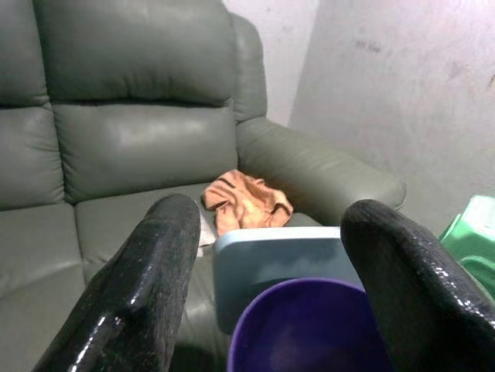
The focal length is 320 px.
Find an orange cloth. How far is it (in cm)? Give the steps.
Location: (244, 203)
Opposite edges: (205, 205), (284, 194)
Apparent size = sqrt((284 - 205)^2 + (205 - 194)^2) = 80 px
Real size: about 21.8 cm
Distance from the camera = focal length * real size / apparent size = 320 * 21.8 / 80 = 87.2 cm
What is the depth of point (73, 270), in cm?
60.7
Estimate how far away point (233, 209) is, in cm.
85.0
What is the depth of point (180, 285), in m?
0.080
